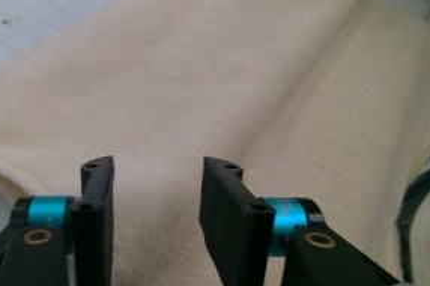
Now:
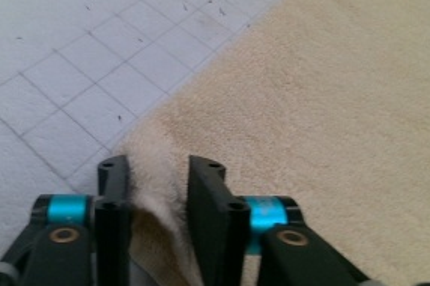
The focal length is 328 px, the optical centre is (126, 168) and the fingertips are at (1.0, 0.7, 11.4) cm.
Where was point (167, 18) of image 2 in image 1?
[40, 41]
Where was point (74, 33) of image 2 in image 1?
out of view
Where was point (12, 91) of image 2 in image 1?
out of view
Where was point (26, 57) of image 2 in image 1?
out of view
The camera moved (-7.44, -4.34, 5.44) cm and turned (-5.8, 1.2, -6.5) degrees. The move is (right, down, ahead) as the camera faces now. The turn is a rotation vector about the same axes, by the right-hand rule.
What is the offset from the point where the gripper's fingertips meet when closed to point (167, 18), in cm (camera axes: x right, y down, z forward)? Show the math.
Match in image 1: (40, 41)
Lens distortion: small
Without the rotation = (40, 41) rotated by (5.8, -1.2, 6.5) degrees = (46, -10)
Disparity in x = 46 - 167 = -121 px
Pixels from centre = 46 - 126 = -80 px
Depth = (focal length * move right - pixels from centre * move ahead) / disparity = (328 * (-7.44) - (-80) * 5.44) / (-121) = (-2440.32 - (-435.2)) / (-121) = -2005.12 / (-121) = 16.6 cm
Right of the camera = (x - centre x) * depth / focal length = (167 - 126) * 16.6 / 328 = 2.1 cm
Down from the camera = (y - centre y) * depth / focal length = (18 - 168) * 16.6 / 328 = -7.6 cm
Offset = (right, down, depth) - fingertips = (2.1, -7.6, 16.6) - (1.0, 0.7, 11.4) = (1.1, -8.3, 5.2) cm
If I closed now, would that point be between the fingertips? no
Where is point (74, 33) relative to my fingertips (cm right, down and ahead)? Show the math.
Match in image 1: out of view, so can't triangulate
Estimated depth ≈ 14.9 cm
Right of the camera = (x - centre x) * depth / focal length = (74 - 126) * 14.9 / 328 = -2.4 cm
Down from the camera = (y - centre y) * depth / focal length = (33 - 168) * 14.9 / 328 = -6.1 cm
Offset = (right, down, depth) - fingertips = (-2.4, -6.1, 14.9) - (1.0, 0.7, 11.4) = (-3.4, -6.8, 3.5) cm
If I closed now, would that point be between the fingertips? no
